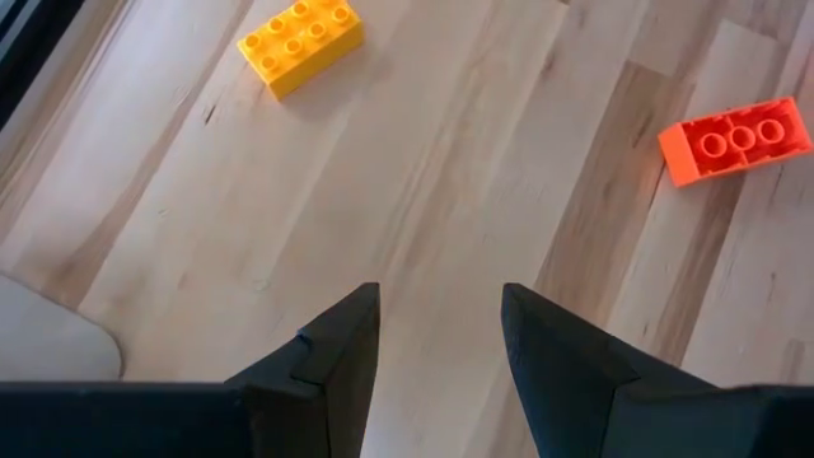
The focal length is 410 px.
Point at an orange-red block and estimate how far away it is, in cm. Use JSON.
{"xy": [737, 138], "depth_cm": 21.8}
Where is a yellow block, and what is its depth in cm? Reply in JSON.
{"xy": [302, 43], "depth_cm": 22.7}
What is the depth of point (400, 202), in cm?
23.6
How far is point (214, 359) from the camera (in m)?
0.224
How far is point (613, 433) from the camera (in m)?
0.061
